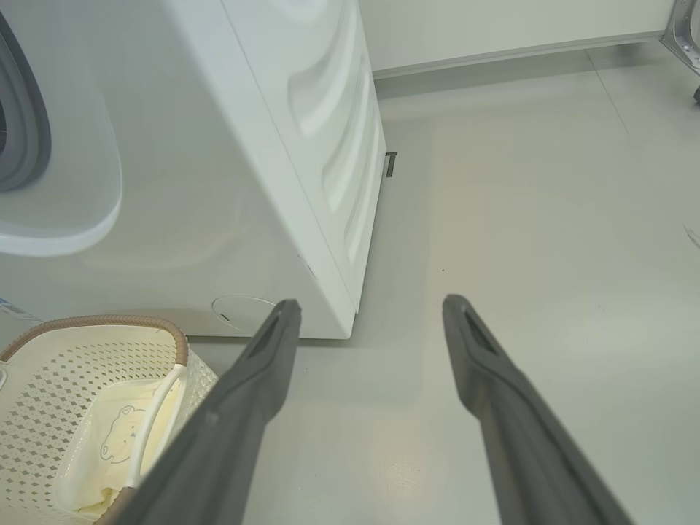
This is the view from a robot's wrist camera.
**Question:** is the camera less than 200 mm away from the spot at pixel x=309, y=214
**Answer:** No

**Question:** Tell me which of the spot at pixel x=572, y=189 and the spot at pixel x=483, y=346 is more distant from the lens.
**Answer:** The spot at pixel x=572, y=189

**Question:** What's the depth of the spot at pixel x=314, y=146 in this frame?
**Answer:** 355 mm

**Question:** depth of the spot at pixel x=160, y=358
**Answer:** 475 mm

**Question:** Depth of the spot at pixel x=432, y=440 from the viewer?
**Answer:** 395 mm

**Question:** Depth of the spot at pixel x=495, y=189 from the viewer?
**Answer:** 583 mm

**Question:** What's the spatial distance between the spot at pixel x=432, y=440 and the spot at pixel x=309, y=214?
**Answer:** 281 mm

